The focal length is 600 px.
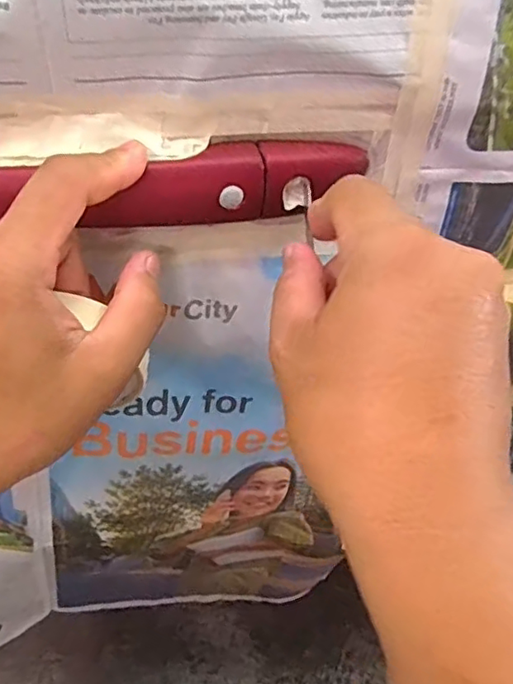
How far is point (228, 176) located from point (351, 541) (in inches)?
6.36

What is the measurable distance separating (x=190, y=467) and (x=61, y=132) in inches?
8.91

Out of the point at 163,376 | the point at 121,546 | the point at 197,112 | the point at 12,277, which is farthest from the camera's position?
the point at 121,546

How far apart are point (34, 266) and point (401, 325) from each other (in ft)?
0.41

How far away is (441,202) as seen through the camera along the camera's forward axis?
31.7 centimetres

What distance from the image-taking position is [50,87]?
24.4 centimetres

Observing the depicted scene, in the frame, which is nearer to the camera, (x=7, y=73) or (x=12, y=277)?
(x=12, y=277)

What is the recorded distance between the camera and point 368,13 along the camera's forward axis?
25.2cm

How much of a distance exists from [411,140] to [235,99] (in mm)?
88

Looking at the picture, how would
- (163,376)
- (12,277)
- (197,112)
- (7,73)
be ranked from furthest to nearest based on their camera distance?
(163,376) → (197,112) → (7,73) → (12,277)

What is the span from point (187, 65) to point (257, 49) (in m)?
0.03

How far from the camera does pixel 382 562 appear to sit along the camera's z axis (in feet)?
0.63

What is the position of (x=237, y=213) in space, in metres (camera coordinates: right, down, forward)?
(-0.010, -0.059, 0.279)

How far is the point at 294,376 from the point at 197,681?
80.9 centimetres

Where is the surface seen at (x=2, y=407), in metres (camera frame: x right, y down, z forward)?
(-0.094, 0.024, 0.212)

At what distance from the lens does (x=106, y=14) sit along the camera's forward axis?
0.736ft

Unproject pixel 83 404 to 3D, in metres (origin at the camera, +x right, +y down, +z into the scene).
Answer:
(-0.069, 0.025, 0.230)

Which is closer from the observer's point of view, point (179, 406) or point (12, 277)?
point (12, 277)

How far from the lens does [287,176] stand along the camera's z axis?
0.28 meters

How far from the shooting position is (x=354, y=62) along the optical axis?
0.26 metres

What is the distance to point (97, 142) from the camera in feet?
0.84

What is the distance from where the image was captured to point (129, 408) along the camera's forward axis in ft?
1.16
